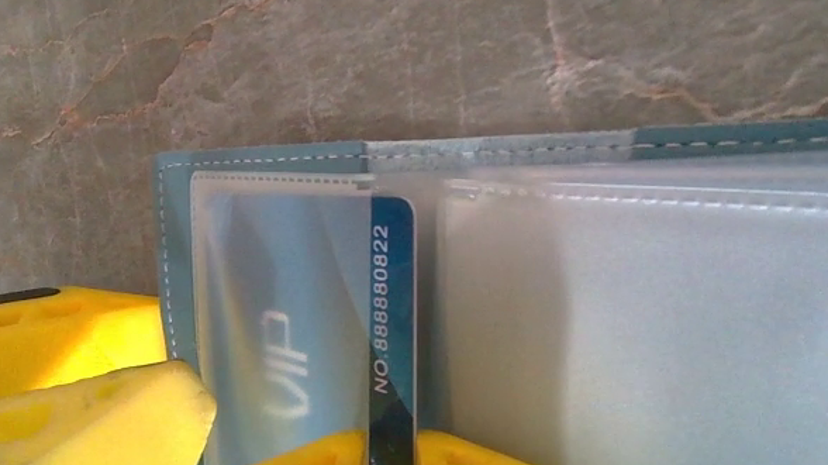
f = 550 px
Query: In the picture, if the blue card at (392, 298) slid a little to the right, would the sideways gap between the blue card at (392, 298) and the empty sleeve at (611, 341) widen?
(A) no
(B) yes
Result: A
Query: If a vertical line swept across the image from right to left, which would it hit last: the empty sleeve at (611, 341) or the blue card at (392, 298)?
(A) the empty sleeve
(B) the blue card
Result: B
